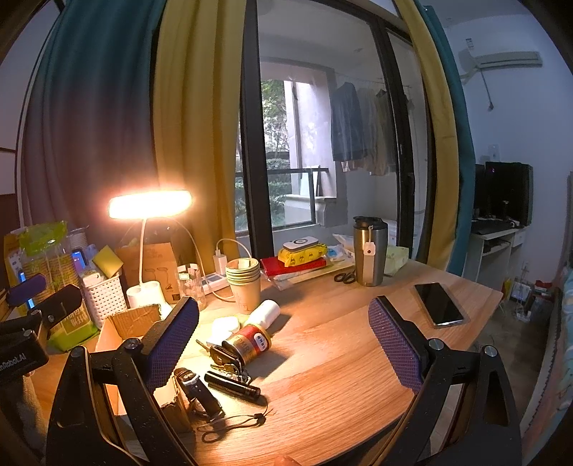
Give the depth of the lit desk lamp at column 150, row 203 relative to the camera. A rough figure will do.
=> Around 320 mm
Tell me whether the cluttered wooden bench at column 340, row 358 is closer to the camera than the point at column 461, row 151. Reply YES or NO.
=> YES
I'd like the distance from the camera to the point at column 118, row 248. A rough figure will do.
=> Around 425 mm
When you look at this photo, can you tell me which of the two, the point at column 400, row 156 or the point at column 352, row 341, is positioned farther away from the camera that took it?
=> The point at column 400, row 156
What distance is the point at column 307, row 257 from the camera at? A rough figure will do.
=> Around 625 mm
Work out how far the point at column 352, row 341 is from the lit desk lamp at column 150, row 203. A rough figure will do.
=> Around 417 mm
In this picture, how far from the camera is the point at column 319, row 382? A rough figure will do.
=> Around 261 mm
